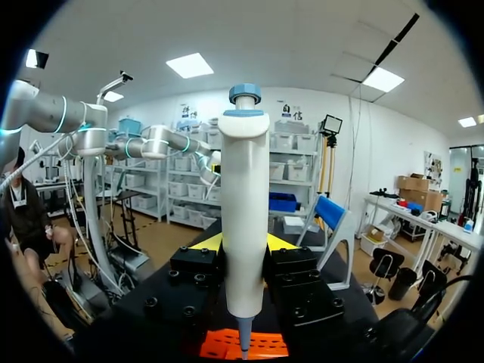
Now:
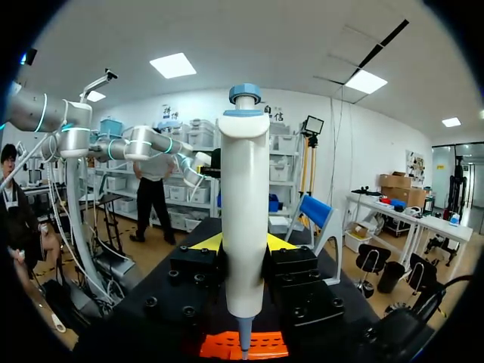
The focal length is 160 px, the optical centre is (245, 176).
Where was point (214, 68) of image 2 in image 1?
[231, 67]
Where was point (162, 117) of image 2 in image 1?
[181, 116]
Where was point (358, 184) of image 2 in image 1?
[376, 185]
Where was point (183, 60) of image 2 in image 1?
[199, 60]
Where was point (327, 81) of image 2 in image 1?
[344, 79]
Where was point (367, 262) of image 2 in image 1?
[380, 267]
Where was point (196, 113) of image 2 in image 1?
[215, 112]
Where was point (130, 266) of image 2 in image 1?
[144, 261]
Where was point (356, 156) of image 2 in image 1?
[375, 156]
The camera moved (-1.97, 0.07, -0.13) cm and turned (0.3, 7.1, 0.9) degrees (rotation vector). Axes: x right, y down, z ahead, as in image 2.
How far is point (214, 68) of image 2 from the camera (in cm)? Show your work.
Same point in image 1: (231, 67)
Lens distortion: too large to triangulate
Depth ≈ 204.3 cm
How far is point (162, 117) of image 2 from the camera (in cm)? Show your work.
Same point in image 1: (181, 116)
Lens distortion: too large to triangulate
Depth ≈ 278.7 cm
